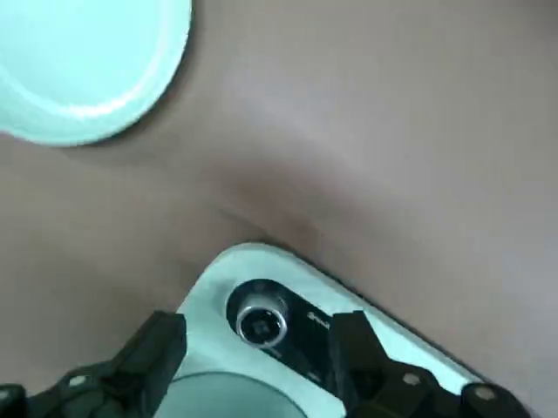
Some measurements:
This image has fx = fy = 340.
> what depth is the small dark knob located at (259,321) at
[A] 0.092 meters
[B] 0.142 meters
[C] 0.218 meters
C
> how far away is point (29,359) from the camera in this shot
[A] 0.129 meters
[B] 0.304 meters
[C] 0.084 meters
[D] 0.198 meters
B
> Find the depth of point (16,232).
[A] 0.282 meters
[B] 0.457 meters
A
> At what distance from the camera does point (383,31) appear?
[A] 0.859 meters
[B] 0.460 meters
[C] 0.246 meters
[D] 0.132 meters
C
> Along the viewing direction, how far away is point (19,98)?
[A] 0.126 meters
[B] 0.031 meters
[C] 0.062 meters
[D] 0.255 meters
D
